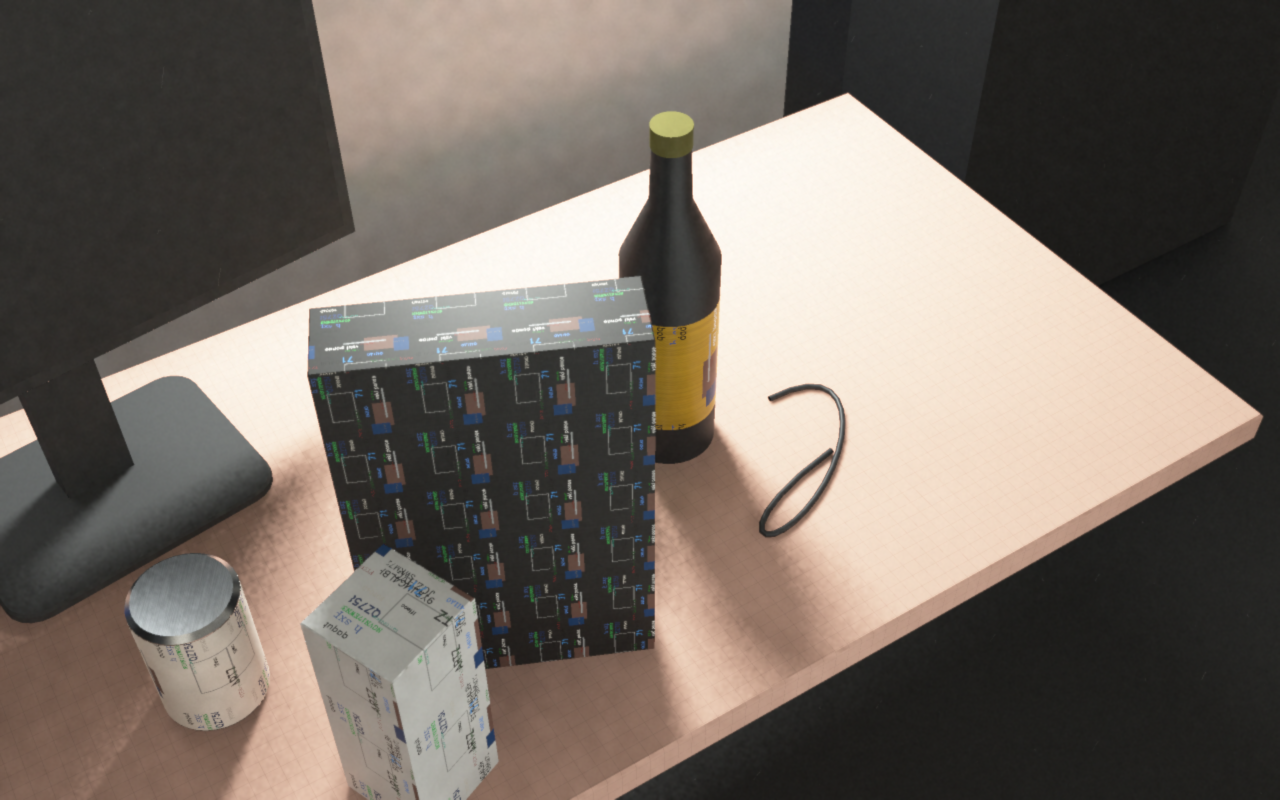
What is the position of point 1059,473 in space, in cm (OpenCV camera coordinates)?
(33.5, 5.9, 115.1)

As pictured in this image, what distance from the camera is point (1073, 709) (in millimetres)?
1904

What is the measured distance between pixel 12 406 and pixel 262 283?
0.257m

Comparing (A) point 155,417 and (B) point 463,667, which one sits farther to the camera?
(A) point 155,417

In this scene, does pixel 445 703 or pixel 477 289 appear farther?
pixel 477 289

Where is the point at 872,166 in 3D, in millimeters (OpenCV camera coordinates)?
(232, -233, 1437)

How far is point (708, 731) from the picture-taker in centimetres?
99.8

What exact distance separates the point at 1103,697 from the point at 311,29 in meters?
1.398

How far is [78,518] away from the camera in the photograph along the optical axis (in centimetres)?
111.2

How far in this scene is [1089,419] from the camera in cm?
119.2

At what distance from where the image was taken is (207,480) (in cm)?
113.8

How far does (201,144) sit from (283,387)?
10.66 inches

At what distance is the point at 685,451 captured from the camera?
1154 mm

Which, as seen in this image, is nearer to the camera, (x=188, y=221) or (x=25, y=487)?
(x=188, y=221)

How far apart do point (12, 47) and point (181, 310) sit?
0.252 m

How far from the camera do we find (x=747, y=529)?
111.3 cm

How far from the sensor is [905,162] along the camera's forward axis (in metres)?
1.441
